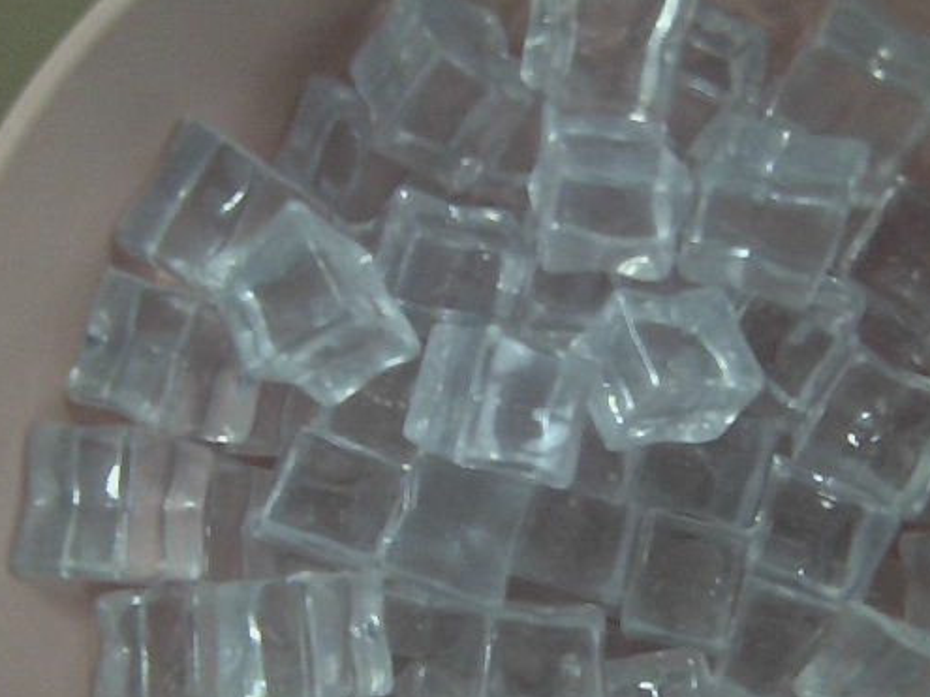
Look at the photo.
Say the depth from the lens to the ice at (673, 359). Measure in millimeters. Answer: Around 145 millimeters.
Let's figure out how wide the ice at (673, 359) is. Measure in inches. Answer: It measures about 1 inch.
